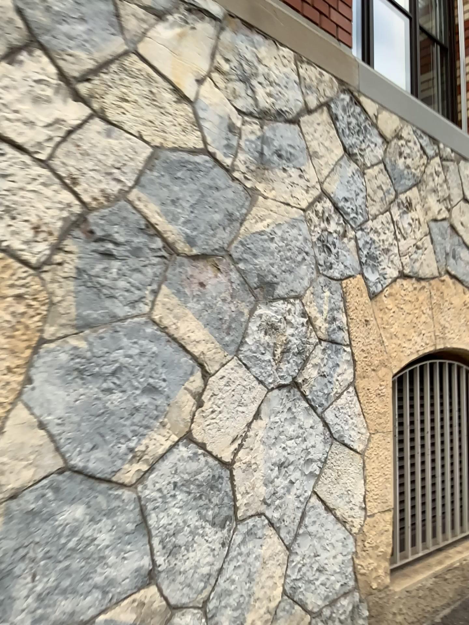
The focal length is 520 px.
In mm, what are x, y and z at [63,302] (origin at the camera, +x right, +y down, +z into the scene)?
(-463, -8, 1424)

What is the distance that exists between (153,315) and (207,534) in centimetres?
74

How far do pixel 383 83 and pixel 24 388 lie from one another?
2.35m

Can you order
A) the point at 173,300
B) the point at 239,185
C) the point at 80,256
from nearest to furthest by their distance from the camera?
the point at 80,256 < the point at 173,300 < the point at 239,185

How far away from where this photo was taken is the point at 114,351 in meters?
1.52

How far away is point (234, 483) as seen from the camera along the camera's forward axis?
5.90 feet

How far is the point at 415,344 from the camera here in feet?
8.84

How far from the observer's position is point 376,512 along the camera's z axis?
7.86 ft

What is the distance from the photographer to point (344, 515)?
7.18 feet

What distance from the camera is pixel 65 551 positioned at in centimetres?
138

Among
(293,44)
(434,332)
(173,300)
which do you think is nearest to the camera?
(173,300)

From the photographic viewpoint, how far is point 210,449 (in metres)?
1.74

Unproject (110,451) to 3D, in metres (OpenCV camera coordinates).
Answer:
(-0.35, 0.42, 1.49)

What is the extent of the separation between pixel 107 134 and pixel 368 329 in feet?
4.85

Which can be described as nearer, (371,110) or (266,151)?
(266,151)

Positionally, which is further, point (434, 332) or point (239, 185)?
point (434, 332)

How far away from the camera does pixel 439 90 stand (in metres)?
4.04

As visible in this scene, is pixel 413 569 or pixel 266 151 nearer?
pixel 266 151

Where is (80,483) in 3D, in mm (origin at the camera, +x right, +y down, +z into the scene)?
(-416, 484, 1422)

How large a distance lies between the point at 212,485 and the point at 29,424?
26.3 inches

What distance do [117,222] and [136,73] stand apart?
49 centimetres

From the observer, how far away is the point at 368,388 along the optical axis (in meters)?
2.41

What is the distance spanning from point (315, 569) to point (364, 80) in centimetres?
224
